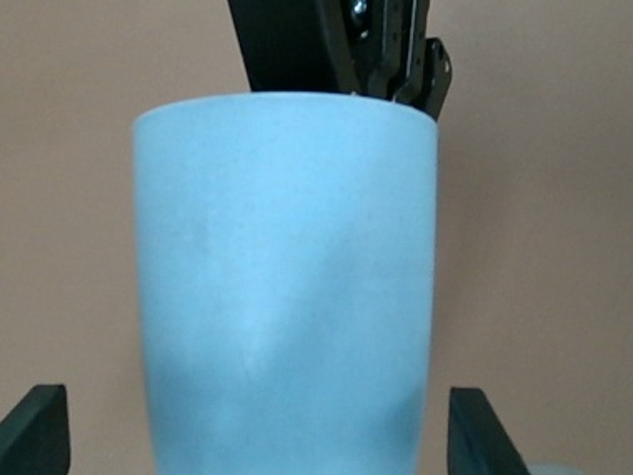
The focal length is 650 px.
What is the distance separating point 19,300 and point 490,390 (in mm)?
373

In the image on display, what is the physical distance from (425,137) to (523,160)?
0.417m

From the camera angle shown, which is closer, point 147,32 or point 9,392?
point 9,392

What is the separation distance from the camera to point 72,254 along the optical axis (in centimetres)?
51.4

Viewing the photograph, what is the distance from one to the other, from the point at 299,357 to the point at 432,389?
38.4 centimetres

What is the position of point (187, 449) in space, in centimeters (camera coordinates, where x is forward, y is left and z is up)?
(15.2, 3.0, -4.9)

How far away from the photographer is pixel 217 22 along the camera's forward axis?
0.555m

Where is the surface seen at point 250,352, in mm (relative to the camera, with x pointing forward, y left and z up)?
(142, 14, -25)

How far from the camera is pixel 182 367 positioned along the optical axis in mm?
149

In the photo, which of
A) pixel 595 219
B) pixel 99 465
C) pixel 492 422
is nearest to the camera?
pixel 492 422

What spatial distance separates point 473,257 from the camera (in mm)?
525

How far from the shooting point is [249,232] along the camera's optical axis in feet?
0.456

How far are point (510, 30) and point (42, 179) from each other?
16.66 inches

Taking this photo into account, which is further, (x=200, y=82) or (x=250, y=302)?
(x=200, y=82)

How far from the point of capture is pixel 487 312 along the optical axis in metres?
0.518

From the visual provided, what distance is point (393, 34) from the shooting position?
191 mm

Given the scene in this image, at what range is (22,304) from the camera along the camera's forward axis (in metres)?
0.505

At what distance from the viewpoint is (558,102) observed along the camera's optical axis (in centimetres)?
55.3

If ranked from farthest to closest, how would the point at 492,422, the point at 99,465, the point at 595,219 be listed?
the point at 595,219, the point at 99,465, the point at 492,422

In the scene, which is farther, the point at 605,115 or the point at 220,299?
the point at 605,115

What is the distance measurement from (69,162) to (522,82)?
1.286ft

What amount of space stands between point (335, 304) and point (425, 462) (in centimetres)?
39.3

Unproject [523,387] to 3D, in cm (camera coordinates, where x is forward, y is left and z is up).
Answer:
(50.8, -15.8, -11.4)
